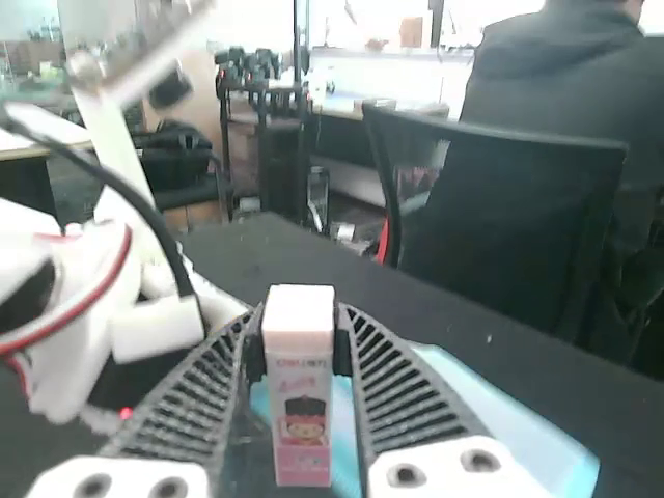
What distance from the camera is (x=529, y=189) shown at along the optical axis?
65.6 cm

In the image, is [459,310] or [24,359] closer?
[24,359]

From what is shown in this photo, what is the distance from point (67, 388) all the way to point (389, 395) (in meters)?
0.080

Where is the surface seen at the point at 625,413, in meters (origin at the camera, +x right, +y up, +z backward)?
(0.264, -0.149, -0.415)

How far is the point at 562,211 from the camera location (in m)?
0.643

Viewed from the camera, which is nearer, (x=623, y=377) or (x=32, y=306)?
(x=32, y=306)

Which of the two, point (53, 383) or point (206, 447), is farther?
point (53, 383)

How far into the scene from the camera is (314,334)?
117mm

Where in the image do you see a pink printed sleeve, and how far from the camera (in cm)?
(300, 395), 12.9 cm

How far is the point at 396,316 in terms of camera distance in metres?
0.541

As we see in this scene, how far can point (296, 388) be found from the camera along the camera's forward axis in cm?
12.7

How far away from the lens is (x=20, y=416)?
1.228ft

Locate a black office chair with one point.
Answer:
(498, 208)

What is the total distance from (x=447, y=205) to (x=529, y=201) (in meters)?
0.135

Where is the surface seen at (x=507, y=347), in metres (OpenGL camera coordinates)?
(0.192, -0.109, -0.499)

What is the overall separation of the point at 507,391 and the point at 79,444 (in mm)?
360

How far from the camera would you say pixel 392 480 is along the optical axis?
0.073 m

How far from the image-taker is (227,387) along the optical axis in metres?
0.096
